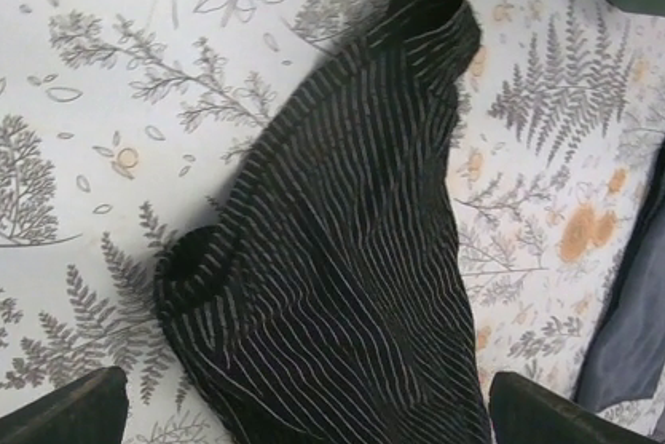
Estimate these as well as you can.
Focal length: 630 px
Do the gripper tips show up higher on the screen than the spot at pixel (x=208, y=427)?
yes

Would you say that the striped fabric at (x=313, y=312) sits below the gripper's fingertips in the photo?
no

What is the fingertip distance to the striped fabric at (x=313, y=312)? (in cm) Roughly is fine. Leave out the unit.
14

